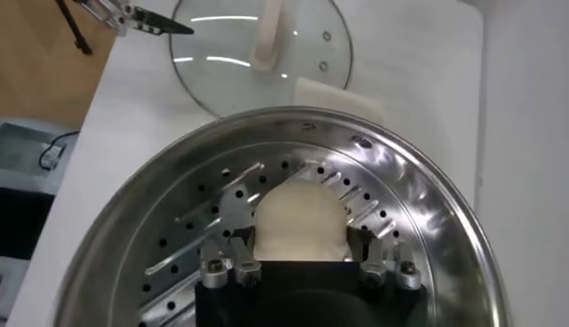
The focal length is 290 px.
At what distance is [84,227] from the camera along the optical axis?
351 millimetres

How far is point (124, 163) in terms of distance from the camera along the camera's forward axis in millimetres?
373

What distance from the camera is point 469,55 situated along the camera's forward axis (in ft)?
1.682

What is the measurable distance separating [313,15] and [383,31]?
0.407 feet

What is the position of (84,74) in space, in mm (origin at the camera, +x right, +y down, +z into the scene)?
(-773, -345, 1099)

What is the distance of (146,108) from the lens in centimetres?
39.1

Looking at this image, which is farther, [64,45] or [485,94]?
[64,45]

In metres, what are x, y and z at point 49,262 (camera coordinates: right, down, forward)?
(-0.279, 0.114, 0.337)

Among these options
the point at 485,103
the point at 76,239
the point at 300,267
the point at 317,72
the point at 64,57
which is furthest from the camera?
the point at 64,57

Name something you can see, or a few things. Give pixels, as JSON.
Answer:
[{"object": "steamer", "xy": [427, 222]}, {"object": "baozi", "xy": [299, 222]}]

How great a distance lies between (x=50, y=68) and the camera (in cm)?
108.3

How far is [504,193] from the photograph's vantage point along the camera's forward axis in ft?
1.402

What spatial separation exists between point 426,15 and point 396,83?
0.153 m

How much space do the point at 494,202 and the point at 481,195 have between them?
0.083 feet

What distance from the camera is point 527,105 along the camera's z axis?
0.425 metres

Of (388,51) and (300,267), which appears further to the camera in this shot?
(388,51)

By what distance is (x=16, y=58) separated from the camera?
1.072 metres

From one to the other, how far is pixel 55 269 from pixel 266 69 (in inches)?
14.06
